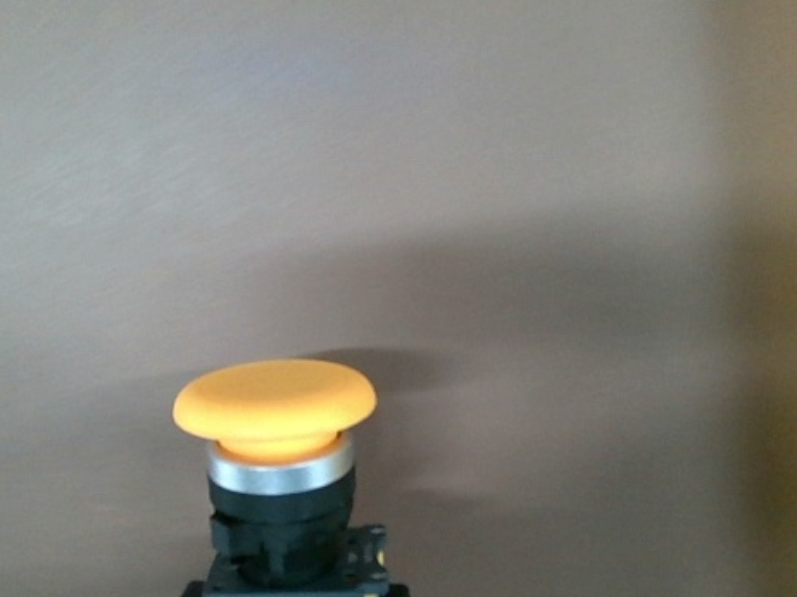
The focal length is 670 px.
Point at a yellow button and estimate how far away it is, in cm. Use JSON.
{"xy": [276, 411], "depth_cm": 12.6}
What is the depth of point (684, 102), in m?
0.155
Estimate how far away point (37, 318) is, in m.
0.179
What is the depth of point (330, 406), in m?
0.129
